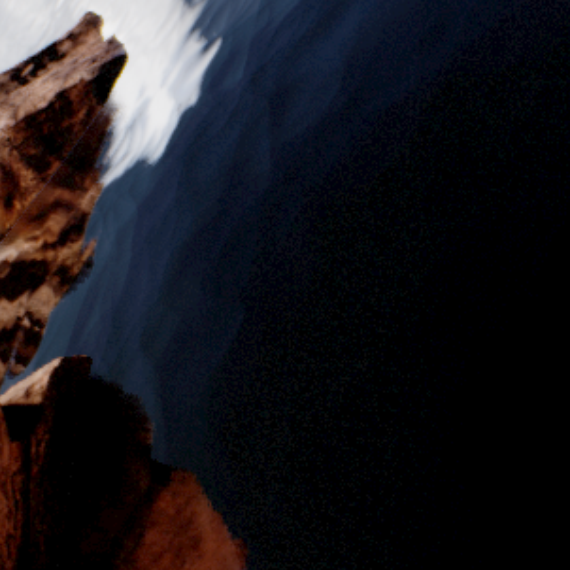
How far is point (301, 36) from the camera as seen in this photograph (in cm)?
2653

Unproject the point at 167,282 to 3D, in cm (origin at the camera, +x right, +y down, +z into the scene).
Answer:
(-478, -12, 2453)

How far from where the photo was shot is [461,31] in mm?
18616

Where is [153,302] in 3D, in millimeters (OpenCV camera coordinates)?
(-5314, 720, 24515)

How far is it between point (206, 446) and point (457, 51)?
14015mm

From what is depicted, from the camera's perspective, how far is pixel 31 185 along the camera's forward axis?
45.9 metres

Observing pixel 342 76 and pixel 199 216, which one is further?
pixel 199 216

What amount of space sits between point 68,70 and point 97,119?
6951mm

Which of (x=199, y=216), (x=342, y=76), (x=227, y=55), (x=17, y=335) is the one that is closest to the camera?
(x=342, y=76)

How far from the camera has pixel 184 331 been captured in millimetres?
21829

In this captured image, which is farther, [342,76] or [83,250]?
[83,250]

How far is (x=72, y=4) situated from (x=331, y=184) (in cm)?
7454

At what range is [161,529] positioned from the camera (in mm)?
17513

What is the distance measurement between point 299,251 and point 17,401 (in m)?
11.9

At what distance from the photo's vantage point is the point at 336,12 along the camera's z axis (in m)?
25.2

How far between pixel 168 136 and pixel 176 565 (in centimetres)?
2223

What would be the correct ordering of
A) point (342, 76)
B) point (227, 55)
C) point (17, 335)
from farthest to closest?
point (17, 335)
point (227, 55)
point (342, 76)

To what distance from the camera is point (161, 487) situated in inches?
725

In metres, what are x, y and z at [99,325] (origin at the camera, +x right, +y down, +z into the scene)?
(-8.35, 1.81, 27.20)

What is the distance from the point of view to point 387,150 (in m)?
18.4

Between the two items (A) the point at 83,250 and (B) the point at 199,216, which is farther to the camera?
(A) the point at 83,250

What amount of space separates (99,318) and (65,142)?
22.6 meters

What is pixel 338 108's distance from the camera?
70.6ft
